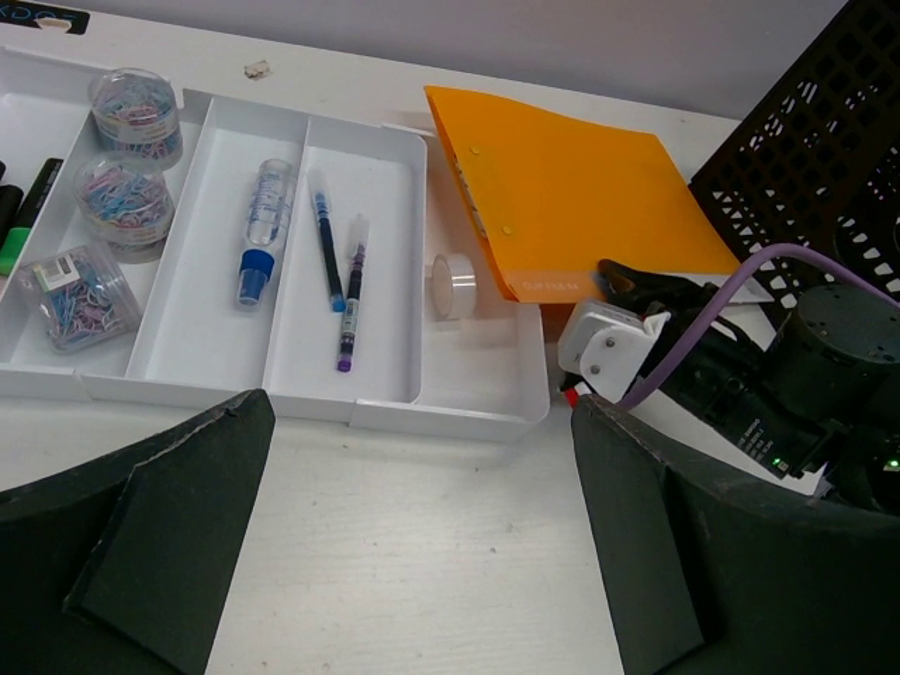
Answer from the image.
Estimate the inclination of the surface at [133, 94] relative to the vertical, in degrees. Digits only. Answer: 88
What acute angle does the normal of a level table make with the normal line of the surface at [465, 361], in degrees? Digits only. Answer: 1
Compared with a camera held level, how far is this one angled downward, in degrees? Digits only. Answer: 56
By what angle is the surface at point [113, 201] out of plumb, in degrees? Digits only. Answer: 81
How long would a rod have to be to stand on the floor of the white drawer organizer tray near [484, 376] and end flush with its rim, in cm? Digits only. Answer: 3.4
